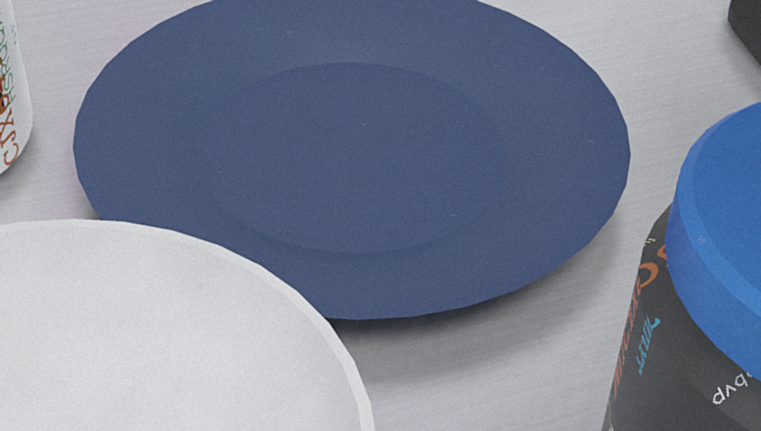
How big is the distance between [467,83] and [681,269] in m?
0.260

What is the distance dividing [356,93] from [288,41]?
0.116 feet

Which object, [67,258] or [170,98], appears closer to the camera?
[67,258]

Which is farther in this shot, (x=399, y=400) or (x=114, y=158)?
(x=114, y=158)

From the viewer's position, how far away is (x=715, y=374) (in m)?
0.196

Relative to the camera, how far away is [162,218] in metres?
0.383

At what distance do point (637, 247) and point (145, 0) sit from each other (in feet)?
0.717

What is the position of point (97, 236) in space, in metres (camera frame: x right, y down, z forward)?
(-0.075, 0.006, 0.337)

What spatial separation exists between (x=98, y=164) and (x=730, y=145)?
0.779ft

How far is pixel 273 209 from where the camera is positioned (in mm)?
401

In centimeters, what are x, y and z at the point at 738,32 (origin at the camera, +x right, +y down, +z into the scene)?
(13.6, -7.0, 48.9)

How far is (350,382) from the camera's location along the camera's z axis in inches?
11.76

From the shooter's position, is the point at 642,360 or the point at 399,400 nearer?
the point at 642,360

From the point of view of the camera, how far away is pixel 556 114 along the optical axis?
0.432 metres

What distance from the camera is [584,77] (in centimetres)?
44.3

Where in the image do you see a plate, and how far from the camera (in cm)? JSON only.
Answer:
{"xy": [359, 146], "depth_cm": 42.6}

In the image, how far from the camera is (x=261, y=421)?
32.2cm

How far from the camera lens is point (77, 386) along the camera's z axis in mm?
338
